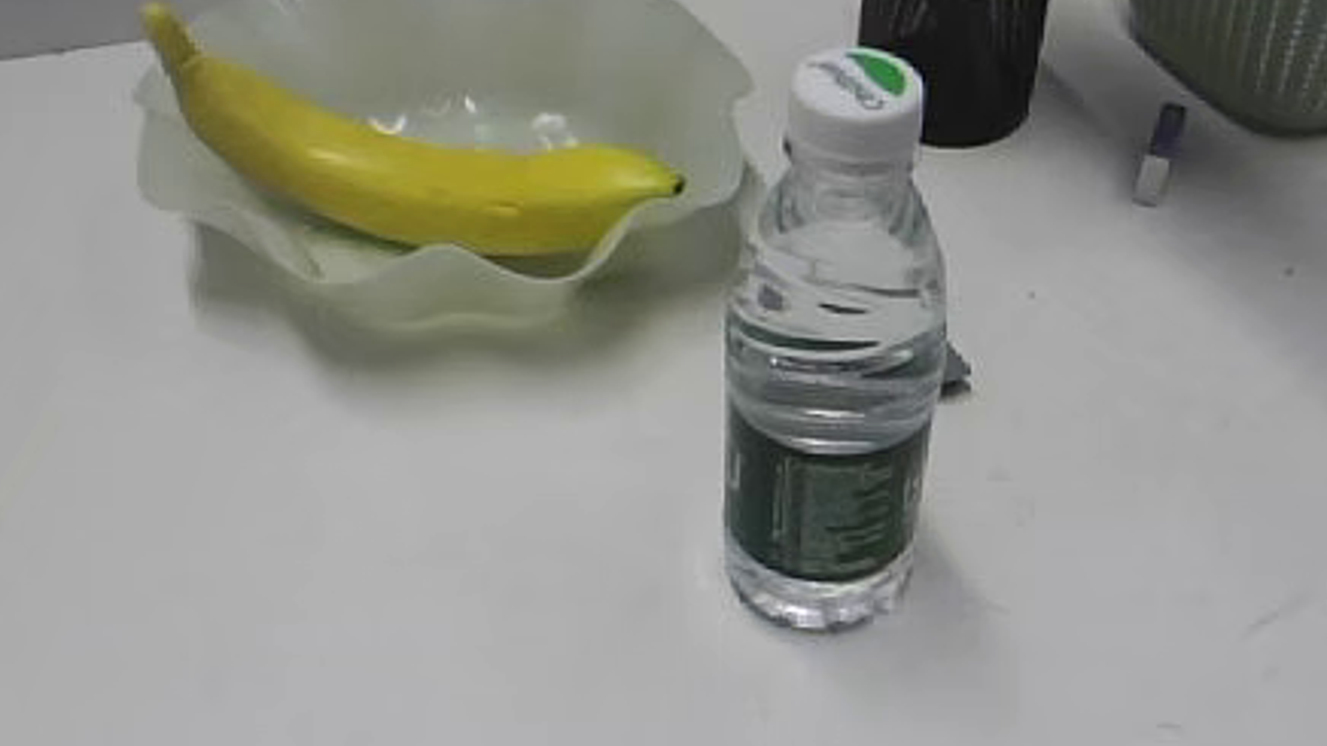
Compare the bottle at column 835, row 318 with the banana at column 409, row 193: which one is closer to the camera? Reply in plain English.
The bottle, by the look of it.

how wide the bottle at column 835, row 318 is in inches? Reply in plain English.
Somewhere near 2.2 inches.

